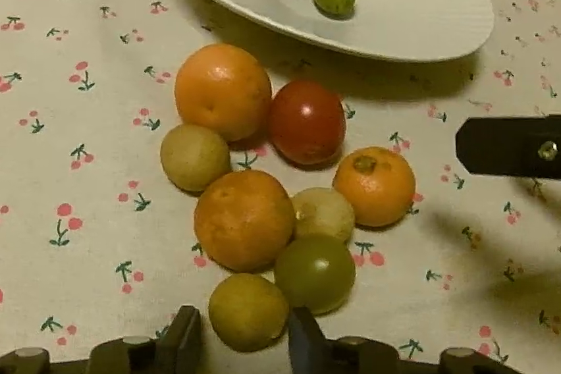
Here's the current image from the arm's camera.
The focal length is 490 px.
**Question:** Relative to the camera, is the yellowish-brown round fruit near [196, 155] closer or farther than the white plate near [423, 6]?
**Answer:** closer

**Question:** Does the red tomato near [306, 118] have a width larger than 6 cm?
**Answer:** no

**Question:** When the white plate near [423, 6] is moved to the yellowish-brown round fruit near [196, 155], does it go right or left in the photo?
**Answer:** left

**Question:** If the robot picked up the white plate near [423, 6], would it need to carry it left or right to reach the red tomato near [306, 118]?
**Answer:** left

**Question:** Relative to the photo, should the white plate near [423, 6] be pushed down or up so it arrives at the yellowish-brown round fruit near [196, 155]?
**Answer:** down

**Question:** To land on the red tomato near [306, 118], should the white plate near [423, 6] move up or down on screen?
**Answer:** down

